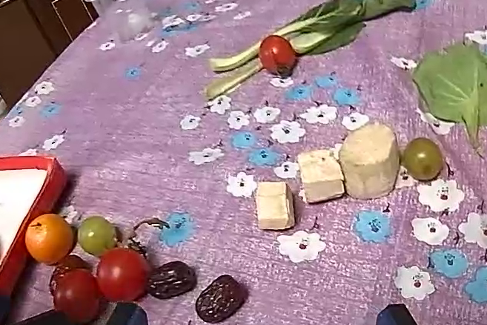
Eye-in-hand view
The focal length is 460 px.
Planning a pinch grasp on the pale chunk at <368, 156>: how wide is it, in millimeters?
About 34 mm
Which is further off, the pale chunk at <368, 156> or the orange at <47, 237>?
The orange
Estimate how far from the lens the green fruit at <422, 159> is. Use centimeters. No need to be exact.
About 25 cm
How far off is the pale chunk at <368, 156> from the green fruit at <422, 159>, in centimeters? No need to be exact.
About 3 cm
